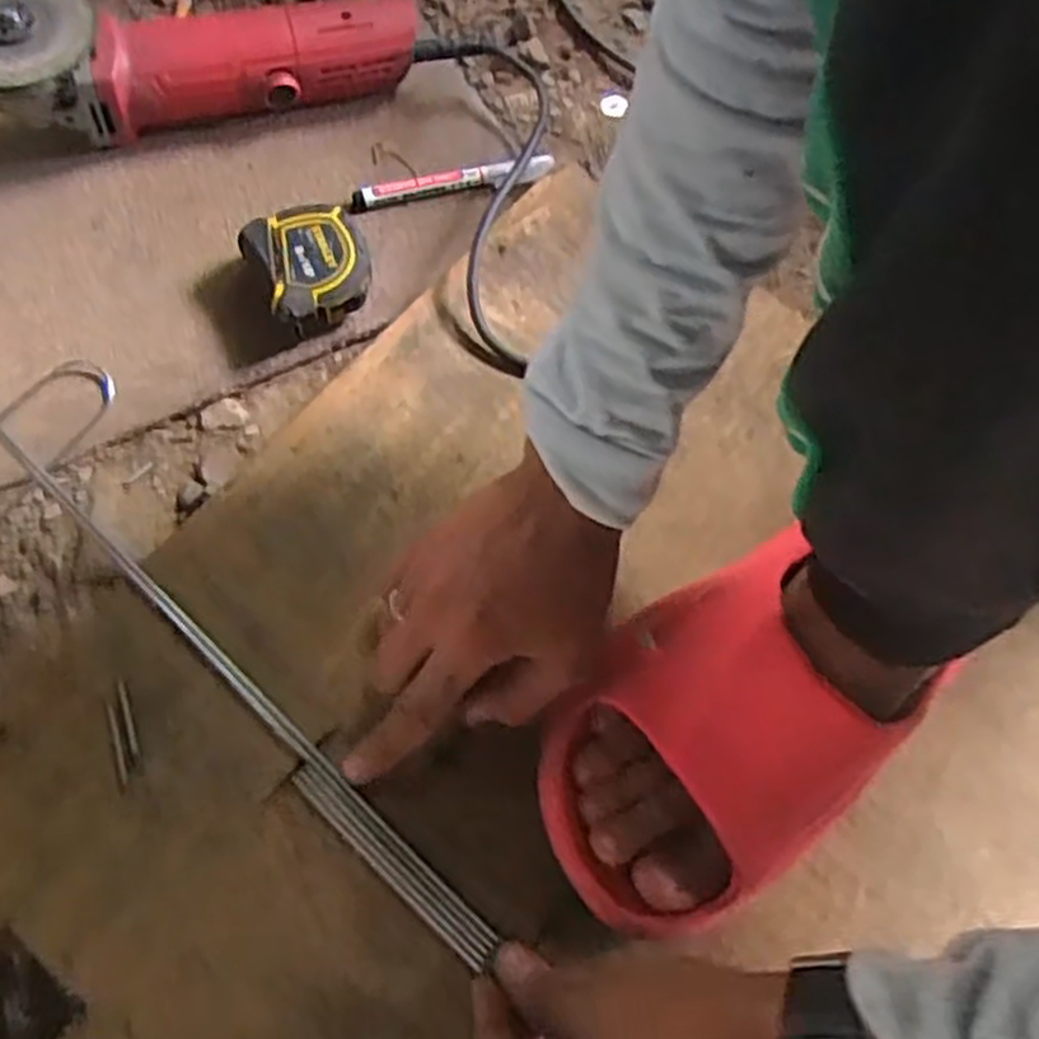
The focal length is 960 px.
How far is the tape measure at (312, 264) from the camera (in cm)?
58.0
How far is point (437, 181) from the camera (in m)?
0.628
